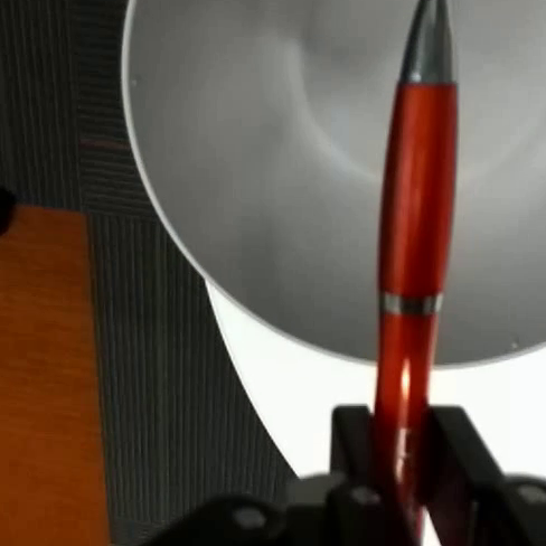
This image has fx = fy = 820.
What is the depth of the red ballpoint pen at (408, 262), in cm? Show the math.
Real span ≈ 1.3 cm
Edges: (379, 260), (447, 265)
Span in pixels = √((447 - 379)² + (265 - 260)²) = 68 px
Distance = focal length × real span / span in pixels = 820 × 1.3 / 68 = 15.7 cm
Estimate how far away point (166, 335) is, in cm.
124.2
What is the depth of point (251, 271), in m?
0.277
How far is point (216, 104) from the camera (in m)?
0.273
